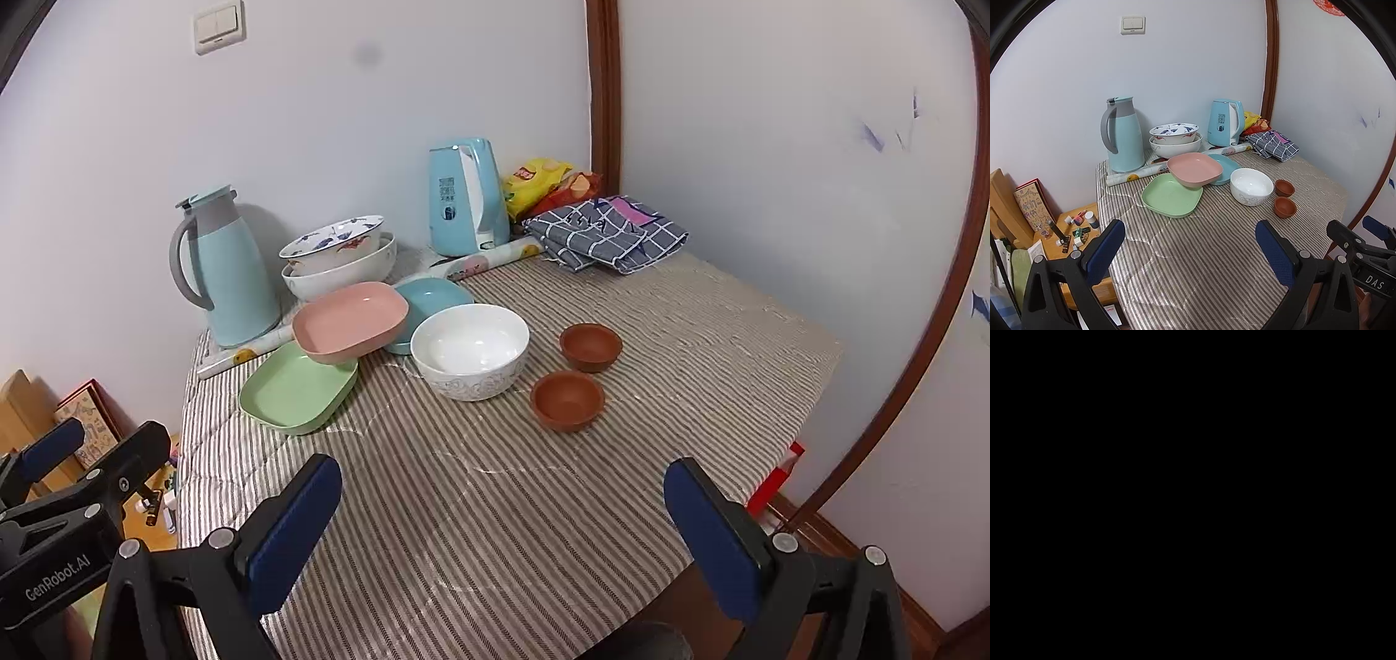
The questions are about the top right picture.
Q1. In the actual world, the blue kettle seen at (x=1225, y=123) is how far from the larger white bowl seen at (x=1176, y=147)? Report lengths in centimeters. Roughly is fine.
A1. around 26cm

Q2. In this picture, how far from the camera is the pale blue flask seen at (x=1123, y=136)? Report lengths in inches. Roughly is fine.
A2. around 17in

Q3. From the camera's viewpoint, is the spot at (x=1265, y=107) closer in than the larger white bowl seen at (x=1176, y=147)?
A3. no

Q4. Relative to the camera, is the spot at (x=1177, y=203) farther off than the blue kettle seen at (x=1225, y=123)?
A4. no

